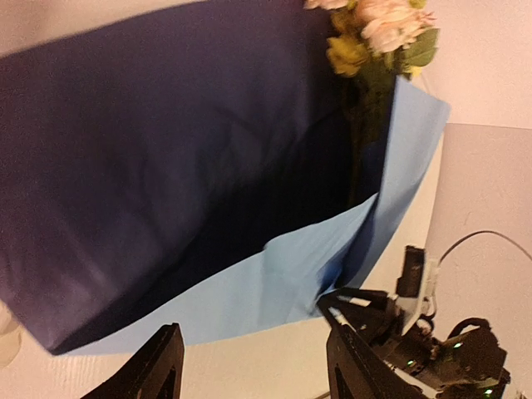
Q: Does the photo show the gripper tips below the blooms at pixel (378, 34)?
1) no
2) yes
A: 2) yes
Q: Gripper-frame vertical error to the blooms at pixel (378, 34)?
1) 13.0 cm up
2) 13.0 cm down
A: 1) 13.0 cm up
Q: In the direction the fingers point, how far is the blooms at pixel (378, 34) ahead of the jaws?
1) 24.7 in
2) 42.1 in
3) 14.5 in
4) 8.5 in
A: 4) 8.5 in
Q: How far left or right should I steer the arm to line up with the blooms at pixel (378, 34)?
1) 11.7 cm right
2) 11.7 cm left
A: 1) 11.7 cm right
